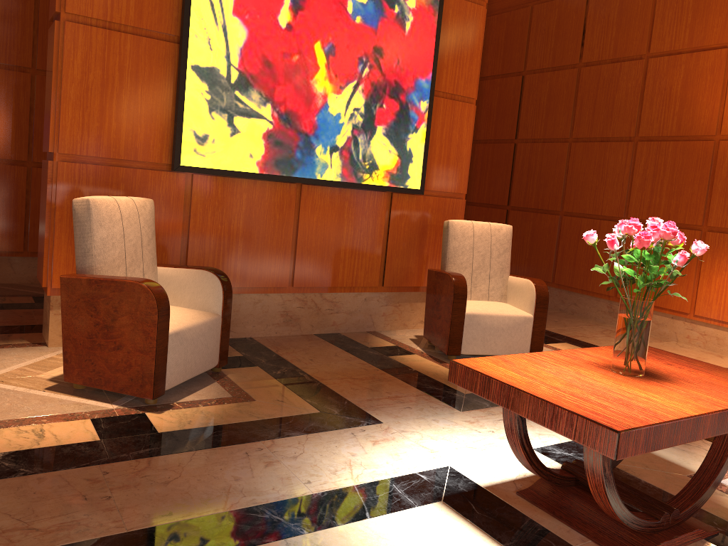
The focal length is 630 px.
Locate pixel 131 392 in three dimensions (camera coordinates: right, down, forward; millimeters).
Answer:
(-1113, 693, 3012)

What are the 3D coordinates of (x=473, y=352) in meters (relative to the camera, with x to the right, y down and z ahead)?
(0.76, 0.73, 4.40)

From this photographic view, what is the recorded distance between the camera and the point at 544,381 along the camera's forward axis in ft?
7.12

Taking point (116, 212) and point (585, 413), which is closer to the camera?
point (585, 413)

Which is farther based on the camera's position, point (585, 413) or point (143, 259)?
point (143, 259)

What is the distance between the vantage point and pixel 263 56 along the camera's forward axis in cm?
419

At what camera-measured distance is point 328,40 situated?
4427mm

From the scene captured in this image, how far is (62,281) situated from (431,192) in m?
2.99

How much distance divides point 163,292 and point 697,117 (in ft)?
16.3

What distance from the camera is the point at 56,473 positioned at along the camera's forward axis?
7.53 ft

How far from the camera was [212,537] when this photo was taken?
1985 mm

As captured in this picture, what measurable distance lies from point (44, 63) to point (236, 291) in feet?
9.52

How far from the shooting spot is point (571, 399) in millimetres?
1989

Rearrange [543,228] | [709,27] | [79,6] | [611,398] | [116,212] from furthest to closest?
[543,228] → [709,27] → [79,6] → [116,212] → [611,398]

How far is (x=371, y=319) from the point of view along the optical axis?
5061mm

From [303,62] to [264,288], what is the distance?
1.61 meters

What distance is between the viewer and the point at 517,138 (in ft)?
24.7

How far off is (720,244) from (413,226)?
2.73 meters

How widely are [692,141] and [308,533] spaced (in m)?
5.20

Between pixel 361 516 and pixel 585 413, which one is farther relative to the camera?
pixel 361 516

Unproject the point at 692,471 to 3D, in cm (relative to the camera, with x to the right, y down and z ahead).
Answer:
(149, 102, 286)

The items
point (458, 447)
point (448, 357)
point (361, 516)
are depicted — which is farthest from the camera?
point (448, 357)

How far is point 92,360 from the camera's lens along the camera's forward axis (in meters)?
3.06
